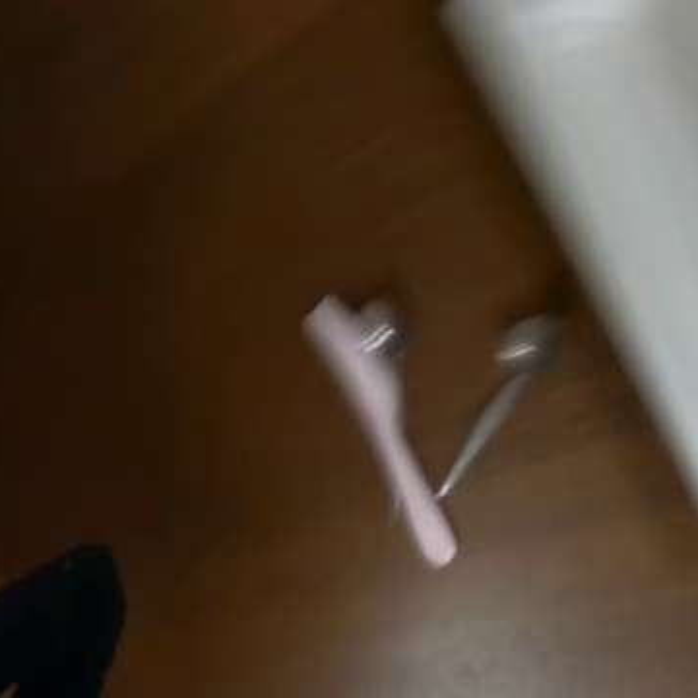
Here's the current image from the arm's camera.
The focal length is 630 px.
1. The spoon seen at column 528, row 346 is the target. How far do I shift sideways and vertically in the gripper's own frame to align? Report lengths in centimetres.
5.7 centimetres to the right, 7.7 centimetres down.
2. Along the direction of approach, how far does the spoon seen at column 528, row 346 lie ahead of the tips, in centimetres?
23.9 centimetres.
